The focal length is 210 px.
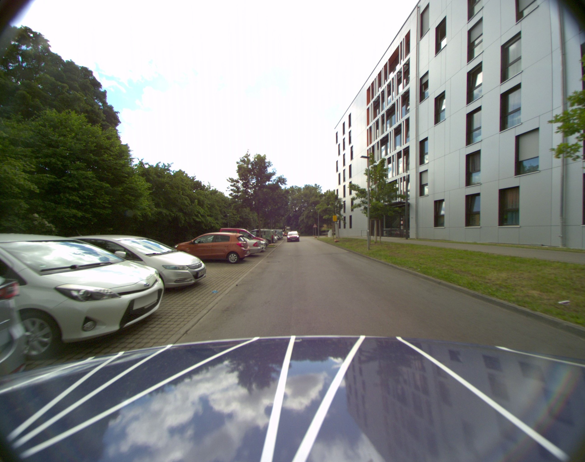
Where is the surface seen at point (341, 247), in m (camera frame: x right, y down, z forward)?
(4.15, 1.20, 17.88)

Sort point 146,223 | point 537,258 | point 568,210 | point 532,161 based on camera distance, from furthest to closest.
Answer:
1. point 146,223
2. point 532,161
3. point 568,210
4. point 537,258

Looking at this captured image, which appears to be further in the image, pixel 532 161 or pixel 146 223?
pixel 146 223

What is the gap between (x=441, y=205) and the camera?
55.7 feet

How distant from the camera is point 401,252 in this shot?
1113 centimetres

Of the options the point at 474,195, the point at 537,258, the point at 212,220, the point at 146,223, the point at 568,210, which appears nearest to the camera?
the point at 537,258

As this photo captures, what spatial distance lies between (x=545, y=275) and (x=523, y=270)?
60 centimetres

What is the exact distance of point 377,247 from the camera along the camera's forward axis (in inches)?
550

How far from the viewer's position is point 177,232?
20.5m

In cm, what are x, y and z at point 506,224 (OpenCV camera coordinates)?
(1270, -54, 1225)

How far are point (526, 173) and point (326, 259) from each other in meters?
11.9

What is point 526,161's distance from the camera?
36.5 feet

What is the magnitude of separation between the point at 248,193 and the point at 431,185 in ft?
52.0

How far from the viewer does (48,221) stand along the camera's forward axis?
9074 mm

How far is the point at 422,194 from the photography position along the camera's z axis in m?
18.7

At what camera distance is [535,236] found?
1060 centimetres

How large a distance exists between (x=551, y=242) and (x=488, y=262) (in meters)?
6.34

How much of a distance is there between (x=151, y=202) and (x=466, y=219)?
22859 mm

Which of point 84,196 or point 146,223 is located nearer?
point 84,196

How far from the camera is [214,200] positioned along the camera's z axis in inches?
1189

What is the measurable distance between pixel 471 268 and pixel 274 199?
633 inches

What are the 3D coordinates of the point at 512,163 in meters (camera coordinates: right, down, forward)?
(12.34, -3.92, 11.59)

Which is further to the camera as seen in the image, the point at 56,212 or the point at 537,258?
the point at 56,212
